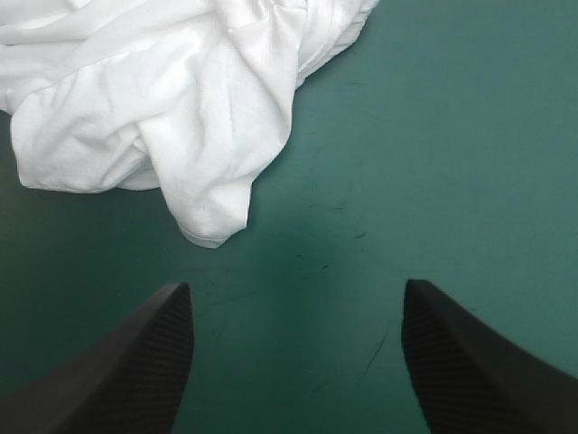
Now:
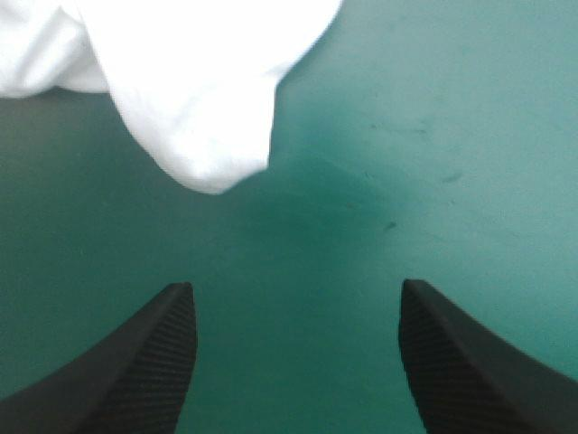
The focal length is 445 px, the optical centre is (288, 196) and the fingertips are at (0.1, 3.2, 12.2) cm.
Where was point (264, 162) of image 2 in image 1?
[245, 223]
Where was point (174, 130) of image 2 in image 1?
[194, 206]
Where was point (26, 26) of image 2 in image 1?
[111, 154]
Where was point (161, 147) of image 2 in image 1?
[185, 216]
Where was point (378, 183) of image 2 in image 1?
[316, 240]
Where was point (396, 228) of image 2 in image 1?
[328, 268]
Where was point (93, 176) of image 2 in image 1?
[133, 242]
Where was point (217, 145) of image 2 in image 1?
[217, 214]
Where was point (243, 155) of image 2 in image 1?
[232, 219]
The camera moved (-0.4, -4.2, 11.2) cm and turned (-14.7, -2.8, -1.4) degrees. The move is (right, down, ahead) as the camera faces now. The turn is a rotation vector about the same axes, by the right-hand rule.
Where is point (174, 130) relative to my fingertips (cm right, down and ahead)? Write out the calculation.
In image 1: (194, 206)
Lens distortion: small
With the camera's turn undone = (194, 206) rotated by (14.7, 2.8, 1.4) degrees = (215, 88)
Parallax in y = 88 - 130 = -42 px
Pixels from centre = 88 - 196 = -108 px
Depth = (focal length × move down - pixels from centre × move ahead) / parallax = (445 × (-4.2) - (-108) × 11.2) / (-42) = (-1869 - (-1209.6)) / (-42) = -659.4 / (-42) = 15.7 cm
Right of the camera = (x - centre x) × depth / focal length = (174 - 288) × 15.7 / 445 = -4.0 cm
Down from the camera = (y - centre y) × depth / focal length = (130 - 196) × 15.7 / 445 = -2.3 cm
Offset = (right, down, depth) - fingertips = (-4.0, -2.3, 15.7) - (0.1, 3.2, 12.2) = (-4.1, -5.5, 3.5) cm
Would the fingertips close on that exact spot? no
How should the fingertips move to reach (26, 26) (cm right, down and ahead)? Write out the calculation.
In image 1: (111, 154)
Lens distortion: small
With the camera's turn undone = (111, 154) rotated by (14.7, 2.8, 1.4) degrees = (129, 31)
Parallax in x = 129 - 26 = 103 px
Pixels from centre = 129 - 288 = -159 px
Depth = (focal length × move right - pixels from centre × move ahead) / parallax = (445 × (-0.4) - (-159) × 11.2) / 103 = (-178 - (-1780.8)) / 103 = 1602.8 / 103 = 15.6 cm
Right of the camera ≈ -9.1 cm
Down from the camera ≈ -5.8 cm
Offset = (right, down, depth) - fingertips = (-9.1, -5.8, 15.6) - (0.1, 3.2, 12.2) = (-9.2, -9.0, 3.4) cm
Would the fingertips close on that exact spot? no
